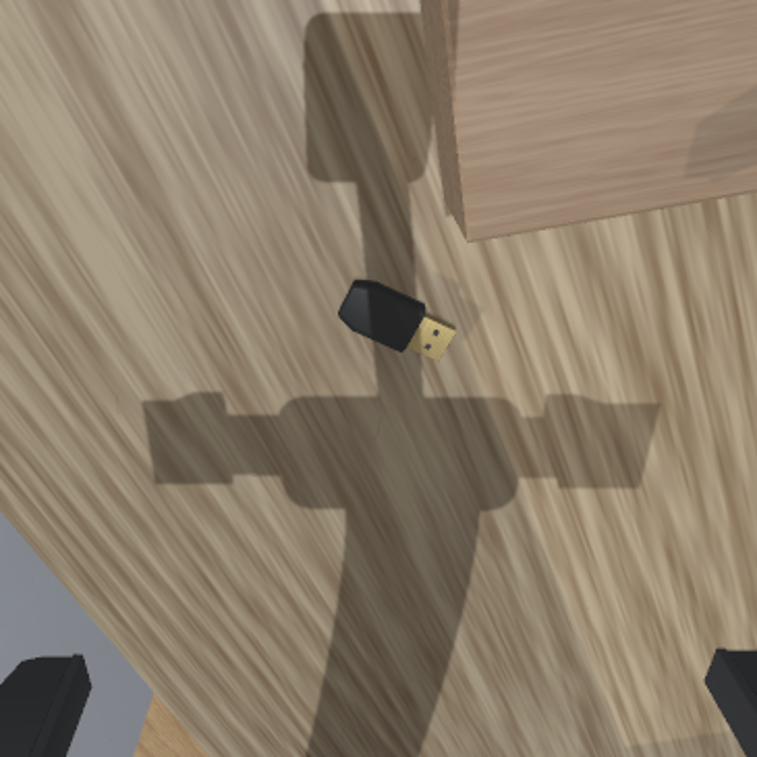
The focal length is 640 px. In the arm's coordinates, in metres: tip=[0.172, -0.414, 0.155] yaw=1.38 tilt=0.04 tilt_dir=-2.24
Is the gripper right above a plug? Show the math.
Plug: at (395, 320)
Where the gripper would land: (380, 362)
Offset right in the image ≈ 0.004 m
Offset up in the image ≈ 0.018 m
Image right, in the arm's axes = (cos(yaw), sin(yaw)) = (cos(1.38), sin(1.38)) = (0.190, 0.982)
Image up, in the arm's axes = (-sin(yaw), cos(yaw)) = (-0.982, 0.190)
Move = offset right · image right + offset up · image up = 0.004 · (0.190, 0.982) + 0.018 · (-0.982, 0.190) = (-0.017, 0.007) m
New position = tip + move = (0.172, -0.414) + (-0.017, 0.007) = (0.155, -0.407) m
Distance to move = √((-0.017)² + 0.007²) = 0.018 m
Lined up (within 0.02 m)? 0.018 < 0.02, so yes
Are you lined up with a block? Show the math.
Block: at (641, 83)
Where the gripper would land: (380, 362)
Offset right in the image ≈ 0.049 m
Offset up in the image ≈ 0.087 m
Image right, in the arm's axes = (cos(yaw), sin(yaw)) = (cos(1.38), sin(1.38)) = (0.190, 0.982)
Image up, in the arm's axes = (-sin(yaw), cos(yaw)) = (-0.982, 0.190)
Move = offset right · image right + offset up · image up = 0.049 · (0.190, 0.982) + 0.087 · (-0.982, 0.190) = (-0.076, 0.065) m
New position = tip + move = (0.172, -0.414) + (-0.076, 0.065) = (0.096, -0.349) m
Distance to move = √((-0.076)² + 0.065²) = 0.100 m
Lined up (within 0.02 m)? 0.100 ≥ 0.02, so no
